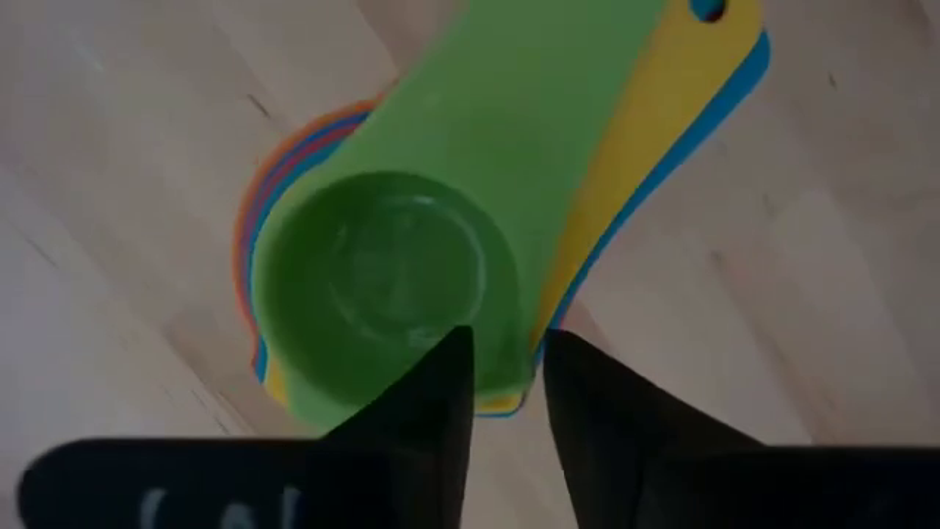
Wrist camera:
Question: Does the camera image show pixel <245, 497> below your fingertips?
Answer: yes

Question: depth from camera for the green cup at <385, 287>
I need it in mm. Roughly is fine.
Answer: 133

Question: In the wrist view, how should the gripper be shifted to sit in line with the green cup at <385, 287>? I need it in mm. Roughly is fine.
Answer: left 35, then up 5

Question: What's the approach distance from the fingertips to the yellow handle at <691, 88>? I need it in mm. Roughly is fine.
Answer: 10

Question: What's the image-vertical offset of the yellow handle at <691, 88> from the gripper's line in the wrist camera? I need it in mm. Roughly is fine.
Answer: up 57

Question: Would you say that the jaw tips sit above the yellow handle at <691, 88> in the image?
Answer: no

